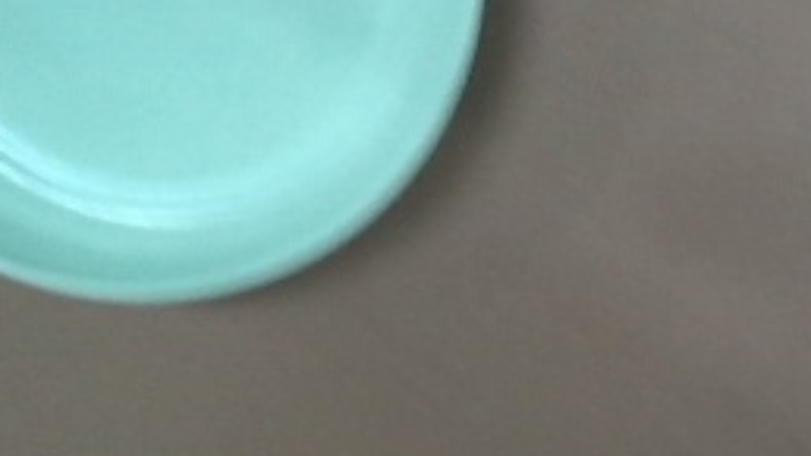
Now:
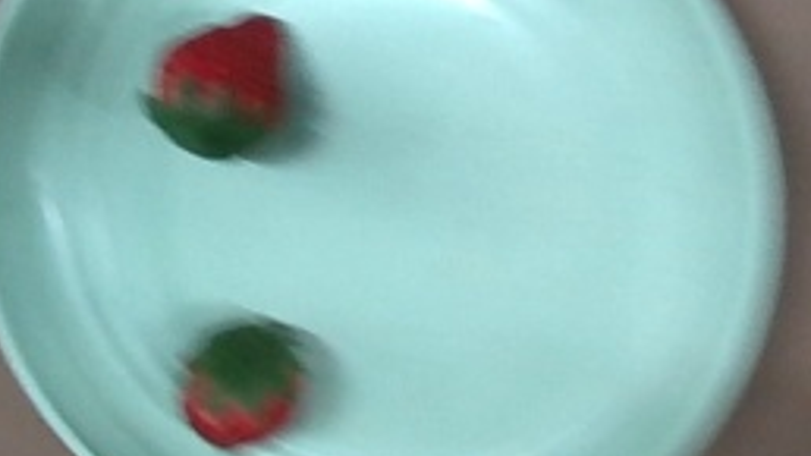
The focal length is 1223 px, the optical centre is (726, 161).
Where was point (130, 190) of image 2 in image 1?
out of view
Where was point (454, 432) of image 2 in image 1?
[163, 168]
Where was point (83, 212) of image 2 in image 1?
out of view
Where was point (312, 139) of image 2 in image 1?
out of view
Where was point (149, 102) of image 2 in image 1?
out of view
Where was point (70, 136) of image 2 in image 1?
out of view
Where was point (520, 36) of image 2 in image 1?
out of view
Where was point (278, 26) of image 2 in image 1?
out of view
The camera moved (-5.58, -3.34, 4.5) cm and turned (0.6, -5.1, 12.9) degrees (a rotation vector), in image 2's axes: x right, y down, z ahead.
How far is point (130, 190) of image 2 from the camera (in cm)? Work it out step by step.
Same point in image 1: out of view, so can't triangulate
Depth by eye ≈ 31.5 cm
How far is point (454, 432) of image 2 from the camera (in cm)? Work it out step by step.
Same point in image 1: (163, 168)
Lens distortion: small
Corrected for the turn = (163, 168) rotated by (-0.6, 5.1, -12.9) degrees = (305, 289)
Disparity in x = 305 - 454 = -149 px
Pixels from centre = 305 - 726 = -421 px
Depth = (focal length * move right - pixels from centre * move ahead) / disparity = (1223 * (-5.58) - (-421) * 4.5) / (-149) = (-6824.34 - (-1894.5)) / (-149) = -4929.84 / (-149) = 33.1 cm
